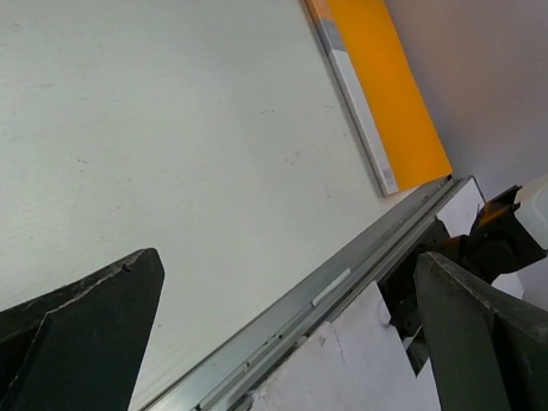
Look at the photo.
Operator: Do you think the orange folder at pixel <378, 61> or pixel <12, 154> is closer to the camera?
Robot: pixel <12, 154>
